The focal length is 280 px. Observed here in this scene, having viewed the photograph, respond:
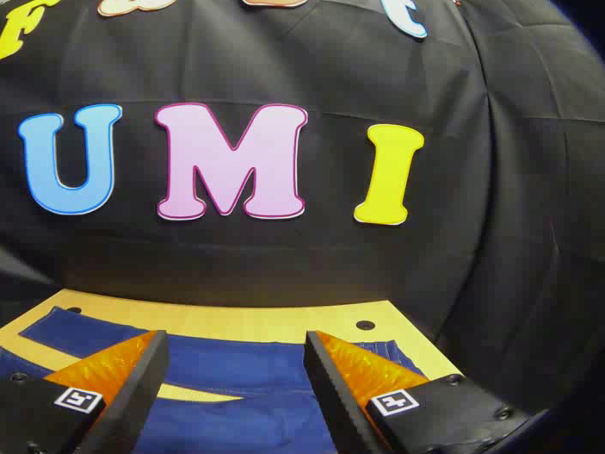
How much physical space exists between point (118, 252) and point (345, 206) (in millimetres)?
591

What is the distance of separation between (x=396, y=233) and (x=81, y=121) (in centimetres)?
86.1

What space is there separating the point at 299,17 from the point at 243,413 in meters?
0.915

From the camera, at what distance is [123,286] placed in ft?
2.043

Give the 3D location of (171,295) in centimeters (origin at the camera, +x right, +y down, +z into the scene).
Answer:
(-34.5, 21.7, 66.8)

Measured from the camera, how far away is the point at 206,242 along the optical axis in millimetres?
627

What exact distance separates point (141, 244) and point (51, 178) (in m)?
0.302

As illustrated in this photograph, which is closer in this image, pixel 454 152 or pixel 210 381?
pixel 210 381

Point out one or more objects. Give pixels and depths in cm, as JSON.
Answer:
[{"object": "jeans", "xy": [226, 407], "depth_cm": 36.9}]

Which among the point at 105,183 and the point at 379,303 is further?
the point at 379,303

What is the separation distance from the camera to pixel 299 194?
0.638 m

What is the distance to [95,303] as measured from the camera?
1.938 ft

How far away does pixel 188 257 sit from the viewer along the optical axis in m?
0.632

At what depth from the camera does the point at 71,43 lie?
323 mm

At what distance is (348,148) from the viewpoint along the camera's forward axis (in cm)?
62.4

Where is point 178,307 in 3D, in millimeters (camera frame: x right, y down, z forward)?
(-335, 265, 687)

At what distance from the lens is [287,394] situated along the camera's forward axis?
0.424 m
